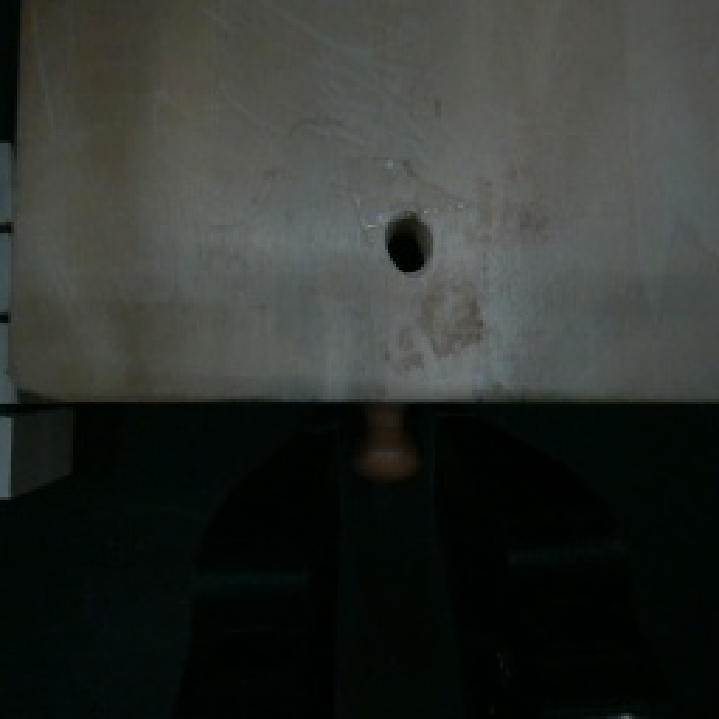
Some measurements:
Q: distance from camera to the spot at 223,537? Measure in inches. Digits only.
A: 2.9
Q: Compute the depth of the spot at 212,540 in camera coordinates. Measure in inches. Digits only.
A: 2.9
